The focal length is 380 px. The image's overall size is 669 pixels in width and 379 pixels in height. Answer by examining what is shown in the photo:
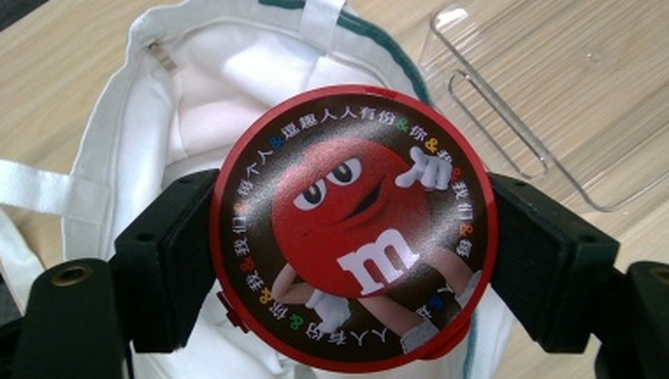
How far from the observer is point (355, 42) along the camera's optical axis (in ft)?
0.827

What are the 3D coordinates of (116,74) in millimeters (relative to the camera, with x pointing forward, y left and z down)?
(231, 134, -71)

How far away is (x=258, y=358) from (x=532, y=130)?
26.4cm

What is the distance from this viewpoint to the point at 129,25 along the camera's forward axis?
33.9cm

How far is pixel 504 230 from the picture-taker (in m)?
0.091

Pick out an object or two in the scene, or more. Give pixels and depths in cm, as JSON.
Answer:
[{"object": "red tin", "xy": [353, 227], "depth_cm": 8.7}]

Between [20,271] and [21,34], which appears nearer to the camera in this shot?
[20,271]

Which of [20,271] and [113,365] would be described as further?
[20,271]

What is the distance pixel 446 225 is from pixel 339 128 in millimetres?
33

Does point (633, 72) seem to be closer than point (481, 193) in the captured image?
No

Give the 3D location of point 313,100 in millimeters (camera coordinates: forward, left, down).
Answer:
(90, 5, -21)

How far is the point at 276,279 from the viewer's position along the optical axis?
86 millimetres

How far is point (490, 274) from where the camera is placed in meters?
0.088

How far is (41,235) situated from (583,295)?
0.372 meters

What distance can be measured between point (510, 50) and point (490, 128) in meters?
0.071

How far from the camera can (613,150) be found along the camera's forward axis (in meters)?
0.301

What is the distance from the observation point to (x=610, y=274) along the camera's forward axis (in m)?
0.073

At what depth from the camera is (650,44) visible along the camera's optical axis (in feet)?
1.039
